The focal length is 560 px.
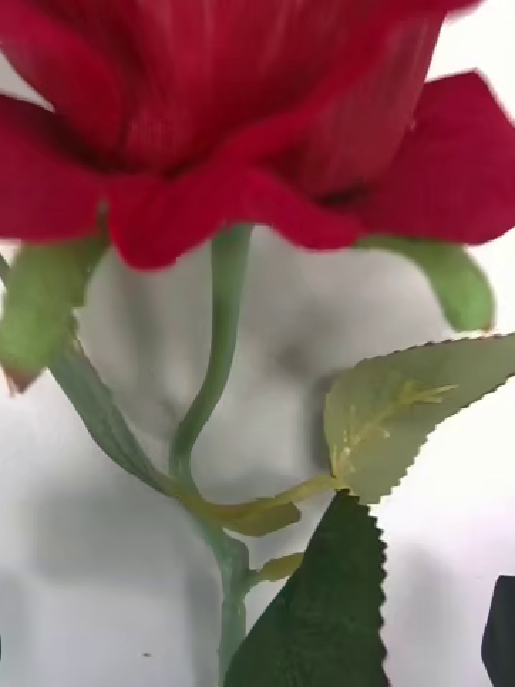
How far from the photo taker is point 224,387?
0.12m

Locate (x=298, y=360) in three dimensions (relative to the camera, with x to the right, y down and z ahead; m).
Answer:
(0.009, 0.004, 0.121)

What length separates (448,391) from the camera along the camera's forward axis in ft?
0.39

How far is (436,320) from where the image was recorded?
0.12 meters

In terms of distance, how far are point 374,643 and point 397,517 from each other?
61mm

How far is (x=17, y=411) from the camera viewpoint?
11.4 centimetres

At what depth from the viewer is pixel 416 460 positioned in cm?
13.1

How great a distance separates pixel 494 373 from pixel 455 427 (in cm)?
2.1

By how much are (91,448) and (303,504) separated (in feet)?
0.16

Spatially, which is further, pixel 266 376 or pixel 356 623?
pixel 266 376

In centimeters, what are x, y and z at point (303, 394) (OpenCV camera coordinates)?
(1.0, 1.1, 12.3)

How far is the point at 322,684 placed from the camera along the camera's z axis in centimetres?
7.4

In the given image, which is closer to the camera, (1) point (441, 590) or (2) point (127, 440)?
(2) point (127, 440)

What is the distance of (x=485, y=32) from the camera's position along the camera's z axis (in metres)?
0.11

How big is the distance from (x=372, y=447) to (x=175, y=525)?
0.05 metres

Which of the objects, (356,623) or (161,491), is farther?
(161,491)

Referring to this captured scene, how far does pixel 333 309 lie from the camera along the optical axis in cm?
12.0
